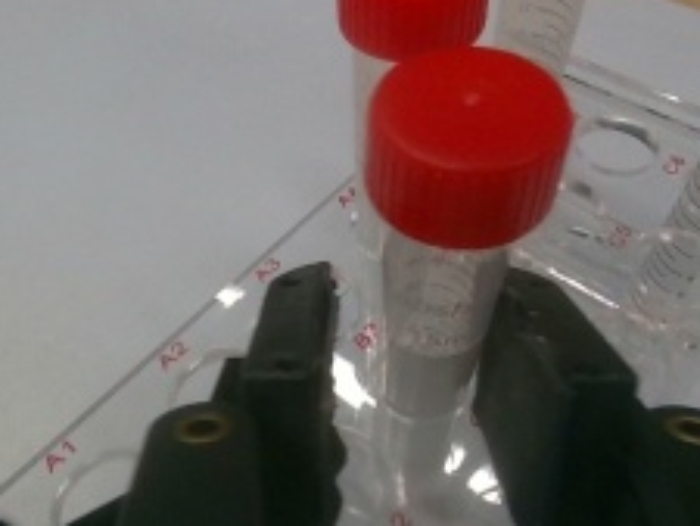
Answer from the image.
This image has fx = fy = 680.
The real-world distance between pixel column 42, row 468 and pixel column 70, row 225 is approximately 8.8 centimetres.
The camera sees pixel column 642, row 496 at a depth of 6.6 centimetres.
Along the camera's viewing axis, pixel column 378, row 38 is 9.0 centimetres out.
